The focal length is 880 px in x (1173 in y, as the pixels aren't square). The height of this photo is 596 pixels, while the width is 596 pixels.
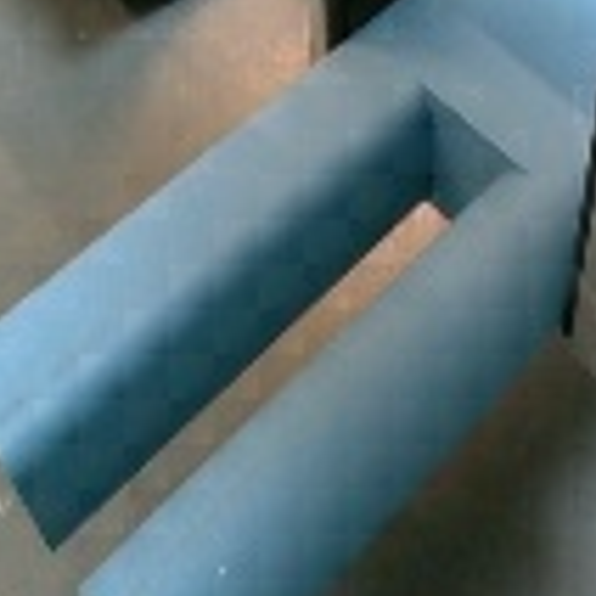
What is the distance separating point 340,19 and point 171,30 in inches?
4.07

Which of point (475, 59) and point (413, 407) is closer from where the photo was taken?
point (413, 407)

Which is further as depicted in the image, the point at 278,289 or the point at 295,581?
the point at 278,289

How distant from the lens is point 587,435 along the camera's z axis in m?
0.17

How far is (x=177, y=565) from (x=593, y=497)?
3.78 inches

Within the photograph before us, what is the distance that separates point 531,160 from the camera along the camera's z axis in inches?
5.02

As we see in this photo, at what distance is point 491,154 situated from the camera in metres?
0.13

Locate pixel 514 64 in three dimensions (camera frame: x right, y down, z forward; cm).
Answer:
(3.5, -2.8, 13.8)

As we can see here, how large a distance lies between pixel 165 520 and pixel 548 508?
88 mm

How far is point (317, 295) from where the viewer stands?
0.465 ft

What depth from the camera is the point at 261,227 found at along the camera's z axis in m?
0.13

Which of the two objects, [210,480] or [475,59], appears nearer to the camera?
[210,480]

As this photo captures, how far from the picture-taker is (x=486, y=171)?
0.13 meters

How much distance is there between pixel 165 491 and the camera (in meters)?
0.18

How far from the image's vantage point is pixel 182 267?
12.7 centimetres

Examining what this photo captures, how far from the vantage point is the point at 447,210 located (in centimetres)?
14.5

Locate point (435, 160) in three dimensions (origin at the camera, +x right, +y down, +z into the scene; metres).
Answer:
(0.023, -0.017, 0.143)

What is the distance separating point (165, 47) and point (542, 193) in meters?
0.14

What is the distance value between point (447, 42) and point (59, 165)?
0.369 ft

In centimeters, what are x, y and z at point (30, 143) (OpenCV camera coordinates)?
(-6.4, -2.8, 22.5)

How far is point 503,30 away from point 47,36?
143 millimetres
